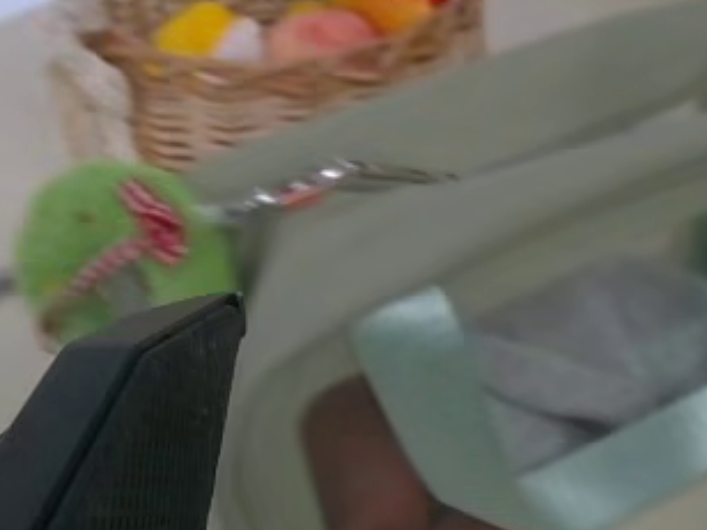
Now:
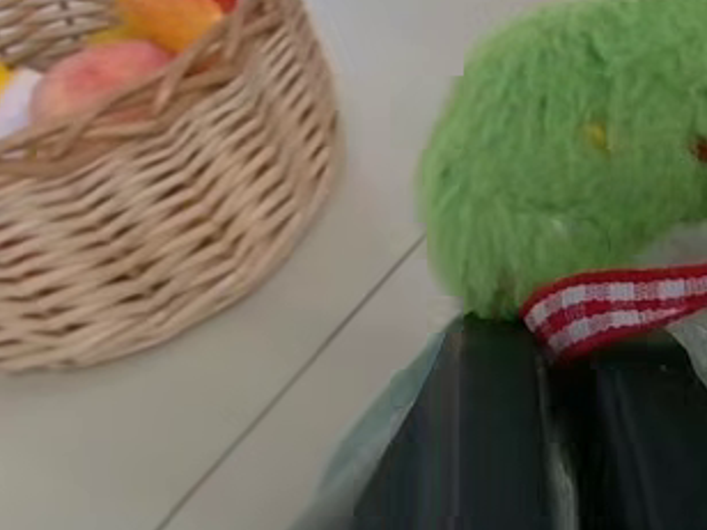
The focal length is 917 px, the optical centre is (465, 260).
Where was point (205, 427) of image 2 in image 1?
hidden
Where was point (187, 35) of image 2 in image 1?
[398, 17]
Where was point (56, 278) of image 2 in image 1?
hidden
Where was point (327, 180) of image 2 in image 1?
hidden
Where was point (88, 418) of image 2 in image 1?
hidden
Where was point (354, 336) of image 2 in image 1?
hidden
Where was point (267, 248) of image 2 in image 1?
hidden
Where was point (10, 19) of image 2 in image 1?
out of view
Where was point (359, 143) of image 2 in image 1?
hidden
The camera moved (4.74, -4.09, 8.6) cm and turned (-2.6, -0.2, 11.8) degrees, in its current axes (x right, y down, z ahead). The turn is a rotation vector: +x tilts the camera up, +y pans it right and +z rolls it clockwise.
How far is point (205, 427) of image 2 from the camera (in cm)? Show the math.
Match in image 1: hidden, so can't triangulate
Depth: about 31.4 cm
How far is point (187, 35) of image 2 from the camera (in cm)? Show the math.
Match in image 1: (398, 17)
Lens distortion: small
Without the rotation = (398, 17) rotated by (2.6, 0.2, -11.8) degrees = (347, -9)
Parallax in x = 347 - 187 = 160 px
Pixels from centre = 347 - 465 = -118 px
Depth = (focal length * move right - pixels from centre * move ahead) / parallax = (917 * 4.74 - (-118) * 8.6) / 160 = (4346.58 - (-1014.8)) / 160 = 5361.38 / 160 = 33.5 cm
